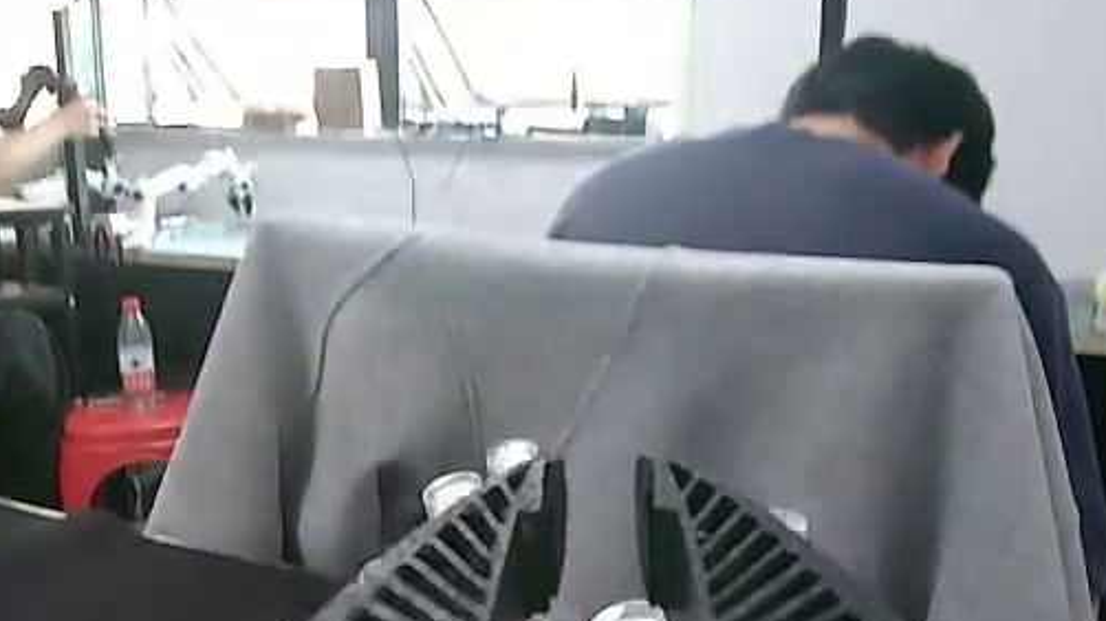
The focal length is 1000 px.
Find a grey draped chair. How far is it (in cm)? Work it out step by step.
Position in the image: (640, 364)
Endpoints: (211, 357), (1074, 500)
Size in the image = √((1074 − 211)² + (500 − 357)²) = 875 px
Real size ≈ 49.4 cm
Depth = focal length × real size / size in the image = 1000 × 49.4 / 875 = 56.5 cm
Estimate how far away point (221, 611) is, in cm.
51.3
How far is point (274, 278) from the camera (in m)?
0.606
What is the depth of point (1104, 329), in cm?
145.6
